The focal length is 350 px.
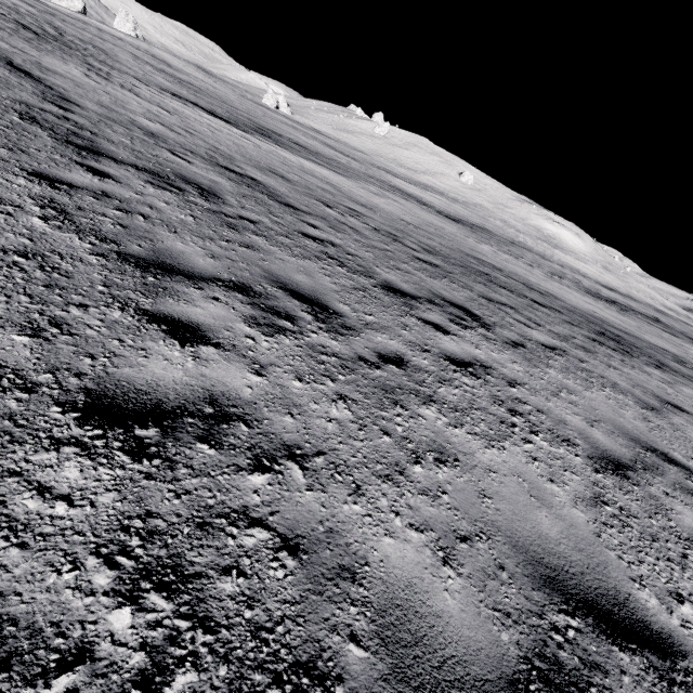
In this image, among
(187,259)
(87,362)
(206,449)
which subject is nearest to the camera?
(206,449)

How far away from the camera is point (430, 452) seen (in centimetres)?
304

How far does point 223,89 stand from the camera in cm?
5275

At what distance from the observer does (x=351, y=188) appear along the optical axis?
58.8 feet

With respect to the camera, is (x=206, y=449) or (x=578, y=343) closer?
(x=206, y=449)

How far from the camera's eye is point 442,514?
2.50 metres

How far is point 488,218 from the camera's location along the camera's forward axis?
188 feet

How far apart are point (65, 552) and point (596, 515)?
13.2 feet

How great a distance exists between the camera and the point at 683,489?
4.55 m

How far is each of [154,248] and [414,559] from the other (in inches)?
159

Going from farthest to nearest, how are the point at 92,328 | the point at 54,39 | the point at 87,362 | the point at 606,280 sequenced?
the point at 606,280
the point at 54,39
the point at 92,328
the point at 87,362

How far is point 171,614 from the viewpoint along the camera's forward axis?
4.66 ft

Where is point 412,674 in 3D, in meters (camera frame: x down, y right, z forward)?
(1.52, 0.30, 1.61)

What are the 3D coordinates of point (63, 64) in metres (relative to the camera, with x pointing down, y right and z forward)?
(-10.27, -10.31, 12.62)

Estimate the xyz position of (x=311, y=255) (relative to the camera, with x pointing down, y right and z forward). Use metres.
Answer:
(-1.65, -0.64, 6.26)

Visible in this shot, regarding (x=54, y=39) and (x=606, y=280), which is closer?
(x=54, y=39)

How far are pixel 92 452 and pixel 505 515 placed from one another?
2880 millimetres

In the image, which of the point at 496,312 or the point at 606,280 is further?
the point at 606,280

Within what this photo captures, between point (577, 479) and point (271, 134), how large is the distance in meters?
29.3

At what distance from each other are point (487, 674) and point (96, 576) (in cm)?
191

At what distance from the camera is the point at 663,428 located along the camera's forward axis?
638 cm

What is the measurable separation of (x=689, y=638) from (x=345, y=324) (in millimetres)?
3978

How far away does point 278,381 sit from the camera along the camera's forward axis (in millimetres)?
2963
